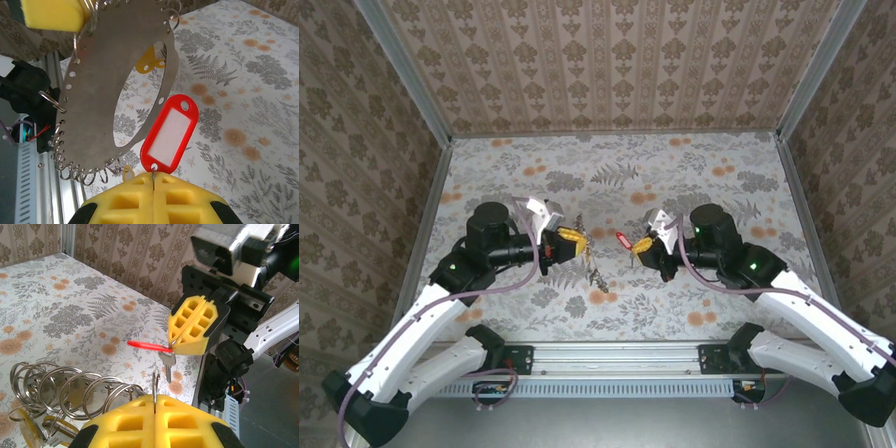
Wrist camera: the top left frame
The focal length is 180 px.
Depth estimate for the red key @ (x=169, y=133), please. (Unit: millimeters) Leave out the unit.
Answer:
99
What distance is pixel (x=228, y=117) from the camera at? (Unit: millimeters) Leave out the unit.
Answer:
393
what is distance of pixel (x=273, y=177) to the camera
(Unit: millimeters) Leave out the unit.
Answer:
309
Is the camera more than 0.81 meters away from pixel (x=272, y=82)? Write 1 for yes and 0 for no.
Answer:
0
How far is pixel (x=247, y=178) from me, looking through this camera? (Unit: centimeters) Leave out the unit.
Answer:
31.5
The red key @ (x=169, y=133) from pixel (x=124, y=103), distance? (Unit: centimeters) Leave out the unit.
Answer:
37.2
